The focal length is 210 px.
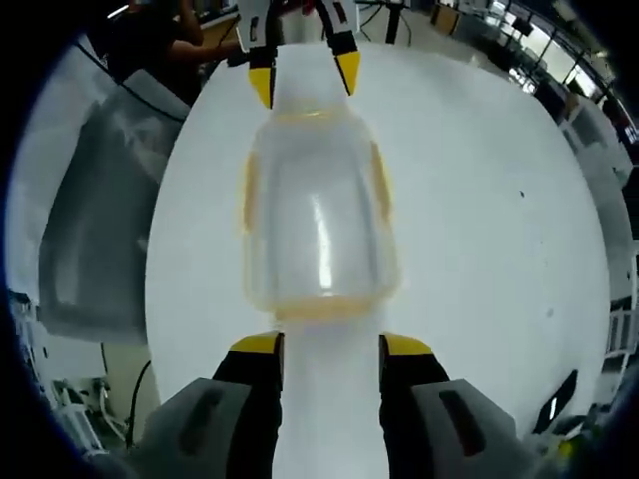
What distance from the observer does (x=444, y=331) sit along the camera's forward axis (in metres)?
0.19

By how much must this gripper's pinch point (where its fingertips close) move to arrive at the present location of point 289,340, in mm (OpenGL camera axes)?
(-50, -41, -62)

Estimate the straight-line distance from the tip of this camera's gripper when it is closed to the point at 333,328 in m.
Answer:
0.07

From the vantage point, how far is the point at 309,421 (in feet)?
0.54

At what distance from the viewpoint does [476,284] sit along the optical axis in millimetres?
201

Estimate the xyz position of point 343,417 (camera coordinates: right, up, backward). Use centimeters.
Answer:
(1.6, -18.3, -16.5)

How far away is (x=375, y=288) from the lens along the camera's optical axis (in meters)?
0.20

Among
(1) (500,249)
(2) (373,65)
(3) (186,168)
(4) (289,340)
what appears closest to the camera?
(4) (289,340)

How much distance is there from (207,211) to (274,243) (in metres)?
0.10

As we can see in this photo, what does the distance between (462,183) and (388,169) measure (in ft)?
0.36

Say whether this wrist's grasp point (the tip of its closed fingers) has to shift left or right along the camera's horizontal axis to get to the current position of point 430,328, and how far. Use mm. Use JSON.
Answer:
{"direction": "right", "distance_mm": 96}

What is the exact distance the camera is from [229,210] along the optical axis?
0.748 ft

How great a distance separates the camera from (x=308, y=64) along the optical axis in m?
0.32

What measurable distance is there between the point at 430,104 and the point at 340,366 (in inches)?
16.38

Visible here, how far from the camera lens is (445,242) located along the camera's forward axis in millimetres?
215

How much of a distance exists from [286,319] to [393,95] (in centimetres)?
37.4

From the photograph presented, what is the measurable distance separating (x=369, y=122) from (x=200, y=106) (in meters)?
0.33

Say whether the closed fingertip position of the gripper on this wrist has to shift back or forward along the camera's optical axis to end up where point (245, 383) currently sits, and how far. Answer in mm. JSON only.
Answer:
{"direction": "back", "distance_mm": 73}

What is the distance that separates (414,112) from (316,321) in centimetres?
33.4

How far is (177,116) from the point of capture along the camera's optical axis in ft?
0.94

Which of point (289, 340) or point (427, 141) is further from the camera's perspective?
point (427, 141)

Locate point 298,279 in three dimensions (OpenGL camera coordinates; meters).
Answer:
(-0.030, -0.037, -0.206)

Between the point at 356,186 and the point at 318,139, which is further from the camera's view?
the point at 318,139

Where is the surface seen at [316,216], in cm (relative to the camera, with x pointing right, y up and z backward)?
(-1.3, 2.8, -22.4)

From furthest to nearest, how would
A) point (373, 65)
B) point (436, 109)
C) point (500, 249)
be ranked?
point (373, 65), point (436, 109), point (500, 249)

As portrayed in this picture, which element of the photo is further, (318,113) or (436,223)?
(318,113)

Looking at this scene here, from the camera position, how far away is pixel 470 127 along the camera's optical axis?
0.889 ft
